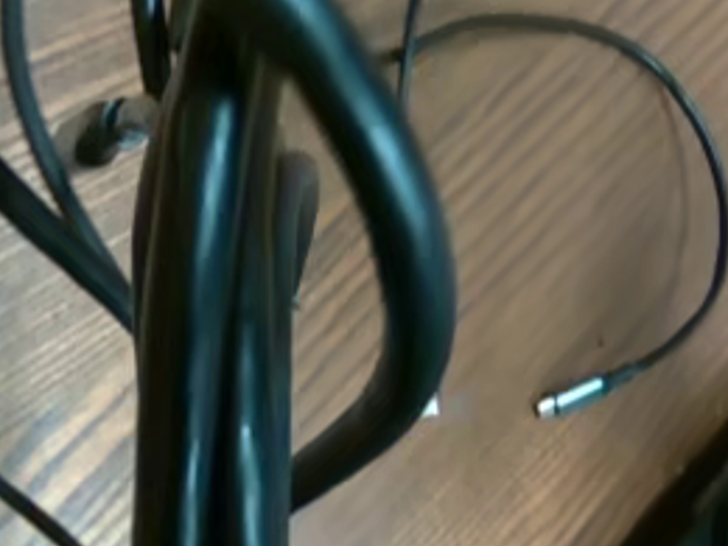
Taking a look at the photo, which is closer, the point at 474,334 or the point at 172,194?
the point at 172,194

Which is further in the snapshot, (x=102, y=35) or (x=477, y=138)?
(x=477, y=138)

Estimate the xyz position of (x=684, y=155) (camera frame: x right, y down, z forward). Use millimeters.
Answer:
(147, -54, 464)

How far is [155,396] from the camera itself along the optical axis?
64mm

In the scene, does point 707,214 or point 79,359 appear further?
point 707,214

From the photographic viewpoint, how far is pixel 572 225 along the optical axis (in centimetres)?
41.3

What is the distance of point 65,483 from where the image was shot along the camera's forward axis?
264 mm

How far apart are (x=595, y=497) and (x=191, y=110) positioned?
1.254ft

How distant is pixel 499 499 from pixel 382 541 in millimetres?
62

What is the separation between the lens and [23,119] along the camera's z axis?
264 millimetres

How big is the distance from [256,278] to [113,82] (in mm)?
238

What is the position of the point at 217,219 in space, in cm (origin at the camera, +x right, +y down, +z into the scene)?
(-1.0, -0.4, 6.4)

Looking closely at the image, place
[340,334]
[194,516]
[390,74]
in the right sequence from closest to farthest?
[194,516]
[340,334]
[390,74]

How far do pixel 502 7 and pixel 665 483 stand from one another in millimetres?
227

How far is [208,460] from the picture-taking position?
0.062 metres

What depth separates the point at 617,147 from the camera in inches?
17.08

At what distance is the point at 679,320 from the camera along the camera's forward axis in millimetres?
455

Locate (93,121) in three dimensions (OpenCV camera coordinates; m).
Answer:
(-0.084, -0.047, 0.279)

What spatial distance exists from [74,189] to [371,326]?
4.83 inches

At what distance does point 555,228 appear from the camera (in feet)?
1.330

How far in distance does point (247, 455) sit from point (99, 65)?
9.64 inches

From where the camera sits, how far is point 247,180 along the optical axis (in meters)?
0.065

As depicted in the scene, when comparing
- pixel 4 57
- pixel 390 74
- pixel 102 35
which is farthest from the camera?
pixel 390 74
